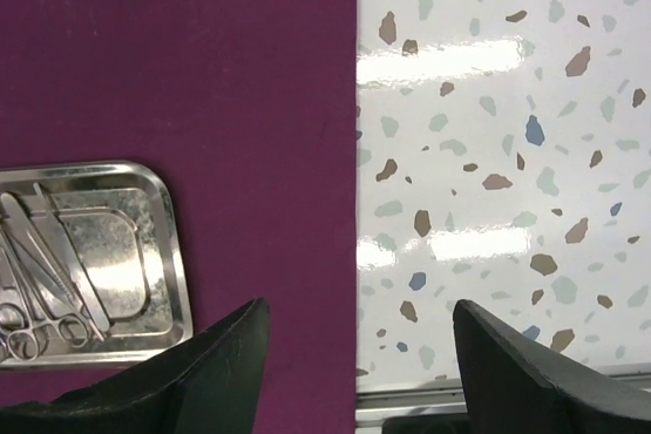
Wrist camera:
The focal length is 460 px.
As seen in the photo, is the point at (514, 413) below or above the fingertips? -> Below
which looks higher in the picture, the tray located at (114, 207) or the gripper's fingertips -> The tray located at (114, 207)
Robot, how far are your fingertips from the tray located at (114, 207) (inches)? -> About 11.1 inches
